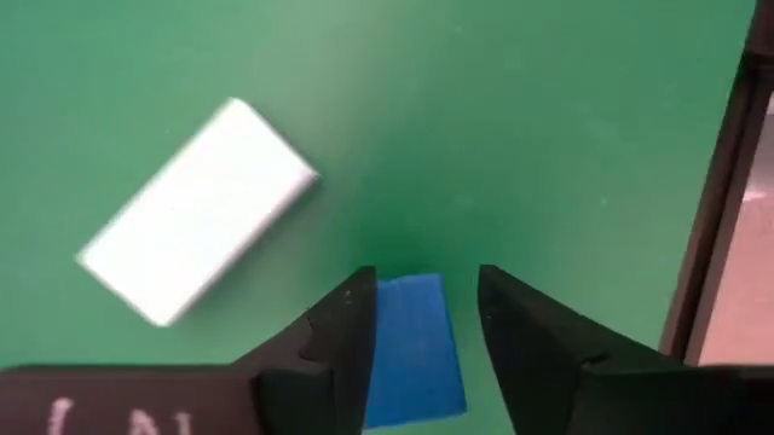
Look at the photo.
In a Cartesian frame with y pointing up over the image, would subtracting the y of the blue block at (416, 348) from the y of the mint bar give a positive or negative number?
positive
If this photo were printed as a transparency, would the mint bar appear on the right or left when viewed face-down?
right
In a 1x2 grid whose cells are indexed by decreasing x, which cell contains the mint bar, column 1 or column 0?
column 1
